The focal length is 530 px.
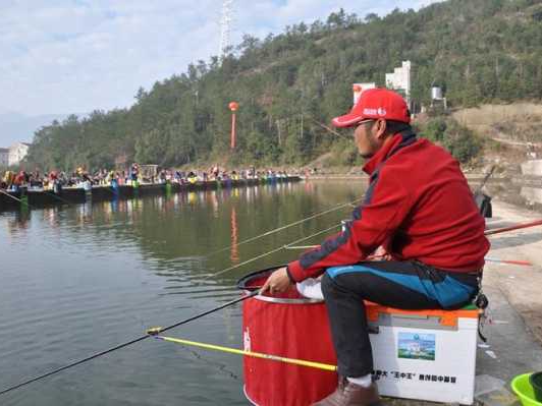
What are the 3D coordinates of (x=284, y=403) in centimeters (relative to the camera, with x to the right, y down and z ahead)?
(8, 124, 326)

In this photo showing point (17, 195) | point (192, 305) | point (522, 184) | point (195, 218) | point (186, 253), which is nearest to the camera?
point (192, 305)

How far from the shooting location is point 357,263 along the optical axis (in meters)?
2.95

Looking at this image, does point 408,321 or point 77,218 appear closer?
point 408,321

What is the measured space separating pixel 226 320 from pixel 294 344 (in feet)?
9.97

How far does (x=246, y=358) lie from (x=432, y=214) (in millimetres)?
1591

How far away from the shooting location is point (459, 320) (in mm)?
2993

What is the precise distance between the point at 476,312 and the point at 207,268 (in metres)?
6.81

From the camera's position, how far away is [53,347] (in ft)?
17.8

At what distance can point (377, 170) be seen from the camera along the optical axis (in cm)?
298

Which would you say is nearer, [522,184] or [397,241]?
[397,241]

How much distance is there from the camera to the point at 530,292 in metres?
6.01

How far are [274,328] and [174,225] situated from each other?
1355 centimetres

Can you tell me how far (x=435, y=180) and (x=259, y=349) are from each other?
4.86 feet

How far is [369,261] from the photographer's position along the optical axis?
3.04m

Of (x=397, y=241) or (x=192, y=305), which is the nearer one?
(x=397, y=241)

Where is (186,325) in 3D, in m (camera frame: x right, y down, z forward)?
(-0.94, 1.37, 5.91)

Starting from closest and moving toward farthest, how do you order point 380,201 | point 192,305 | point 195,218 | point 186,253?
point 380,201 < point 192,305 < point 186,253 < point 195,218

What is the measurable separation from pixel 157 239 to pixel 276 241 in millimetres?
3093

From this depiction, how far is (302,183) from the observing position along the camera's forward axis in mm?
61553

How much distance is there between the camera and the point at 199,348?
5.20 metres

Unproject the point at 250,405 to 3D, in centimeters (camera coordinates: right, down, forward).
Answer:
(-15, 150, 390)

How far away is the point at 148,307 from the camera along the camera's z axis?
680 centimetres
